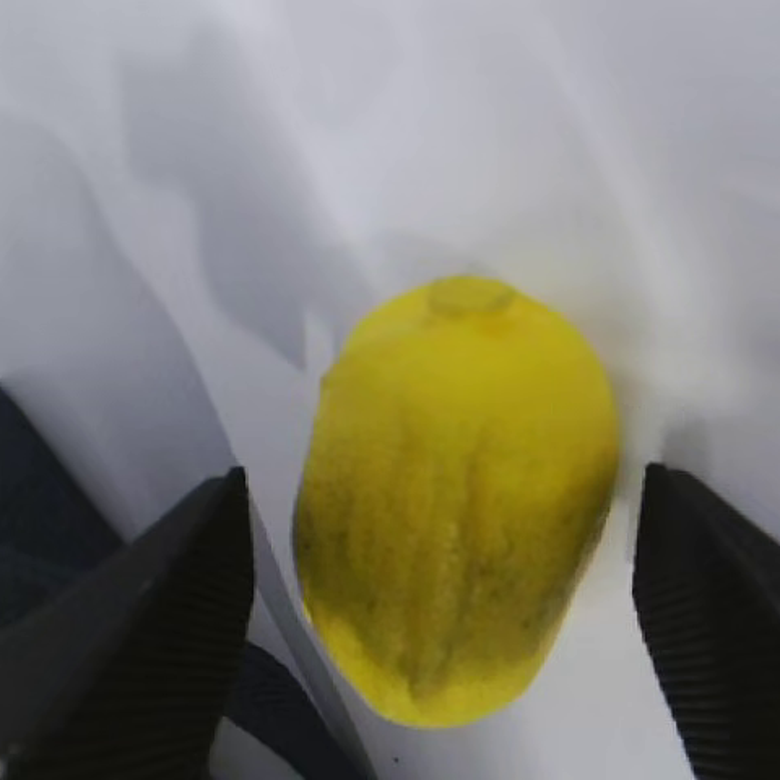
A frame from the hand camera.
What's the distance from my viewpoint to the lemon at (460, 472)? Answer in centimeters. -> The depth is 9.8 centimeters.
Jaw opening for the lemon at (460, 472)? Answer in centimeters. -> 4.3 centimeters
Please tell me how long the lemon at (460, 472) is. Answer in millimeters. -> About 63 millimeters, I think.
